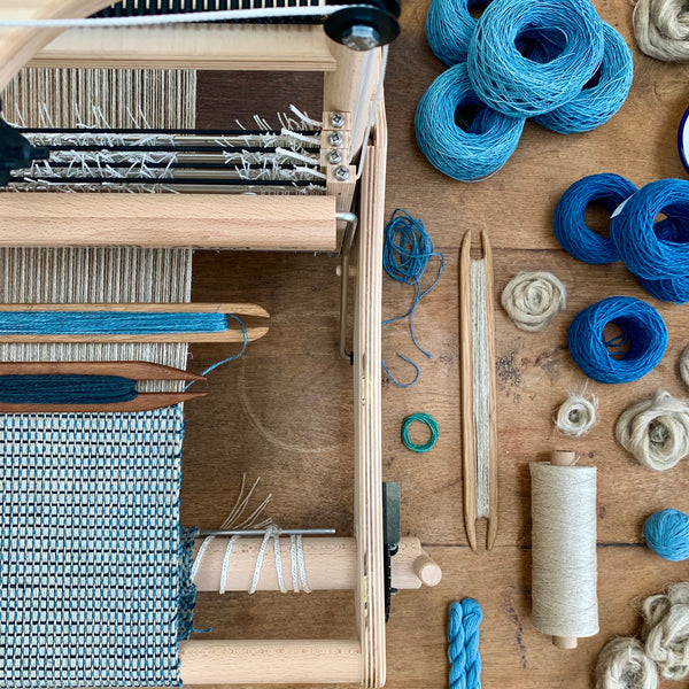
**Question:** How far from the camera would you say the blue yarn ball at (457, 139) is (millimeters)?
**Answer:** 868

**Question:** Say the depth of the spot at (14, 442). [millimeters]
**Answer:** 728

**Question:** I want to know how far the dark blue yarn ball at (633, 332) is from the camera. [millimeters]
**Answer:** 908

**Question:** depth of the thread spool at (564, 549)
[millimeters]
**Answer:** 867

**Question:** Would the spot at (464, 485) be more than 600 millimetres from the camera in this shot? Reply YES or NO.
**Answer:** YES.

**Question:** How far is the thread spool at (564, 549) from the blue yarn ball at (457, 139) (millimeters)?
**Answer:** 360

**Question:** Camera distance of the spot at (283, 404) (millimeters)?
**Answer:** 893

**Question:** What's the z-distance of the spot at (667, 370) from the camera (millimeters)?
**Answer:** 919

